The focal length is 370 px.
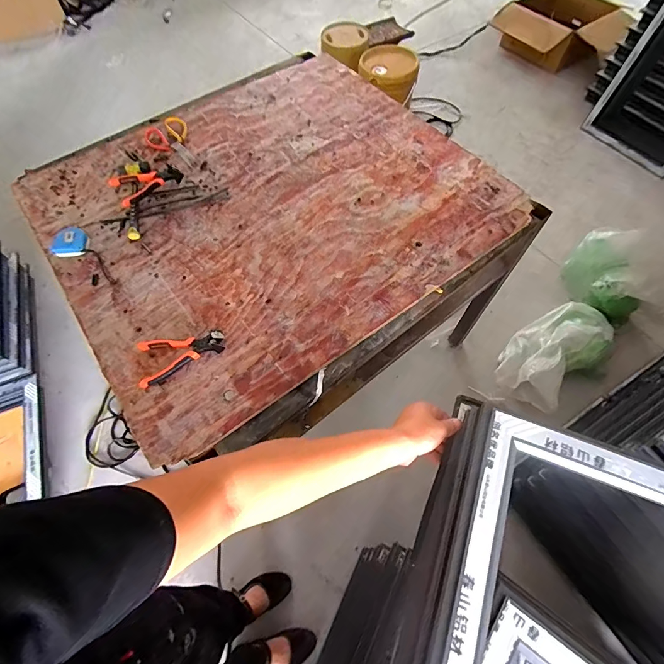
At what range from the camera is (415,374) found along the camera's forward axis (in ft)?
5.215

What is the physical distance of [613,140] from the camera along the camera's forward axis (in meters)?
2.101

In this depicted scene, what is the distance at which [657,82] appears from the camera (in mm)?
1901

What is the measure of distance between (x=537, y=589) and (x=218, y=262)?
1.445 meters

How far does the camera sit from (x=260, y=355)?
73.6 centimetres

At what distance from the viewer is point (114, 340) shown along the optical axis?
29.73 inches

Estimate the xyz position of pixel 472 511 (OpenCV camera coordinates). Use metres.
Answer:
(0.164, 0.209, 0.430)

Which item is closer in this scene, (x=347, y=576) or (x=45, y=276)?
(x=347, y=576)

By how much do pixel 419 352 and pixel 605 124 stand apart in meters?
1.788

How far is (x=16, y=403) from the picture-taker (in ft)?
4.224

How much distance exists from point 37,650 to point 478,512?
1.315 ft

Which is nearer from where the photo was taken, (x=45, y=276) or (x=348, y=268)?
(x=348, y=268)

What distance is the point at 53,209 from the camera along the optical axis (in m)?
0.915

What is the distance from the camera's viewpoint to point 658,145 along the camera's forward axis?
6.693 feet

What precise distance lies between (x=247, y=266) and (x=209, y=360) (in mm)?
242

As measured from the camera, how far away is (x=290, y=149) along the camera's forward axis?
3.370 ft

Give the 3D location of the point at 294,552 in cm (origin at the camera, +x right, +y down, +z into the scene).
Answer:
(-12.4, 73.5, 122.8)

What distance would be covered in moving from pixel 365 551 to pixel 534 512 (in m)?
0.586

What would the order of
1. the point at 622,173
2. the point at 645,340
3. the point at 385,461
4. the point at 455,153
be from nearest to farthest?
the point at 385,461
the point at 455,153
the point at 645,340
the point at 622,173

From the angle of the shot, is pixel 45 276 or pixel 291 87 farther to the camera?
pixel 45 276

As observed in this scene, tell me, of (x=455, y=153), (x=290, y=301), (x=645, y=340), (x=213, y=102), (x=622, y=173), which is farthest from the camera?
(x=622, y=173)

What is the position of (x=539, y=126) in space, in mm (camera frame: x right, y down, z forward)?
(1213, -1202, 2176)

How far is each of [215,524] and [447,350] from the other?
1.378 metres
